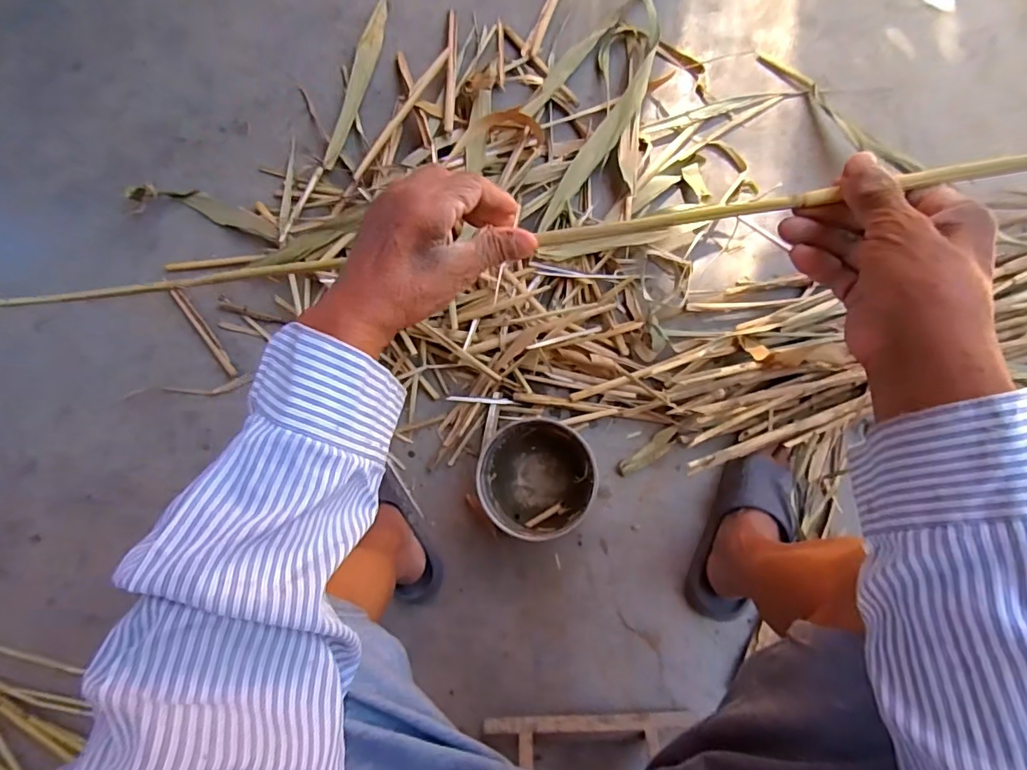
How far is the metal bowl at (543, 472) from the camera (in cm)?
75.2
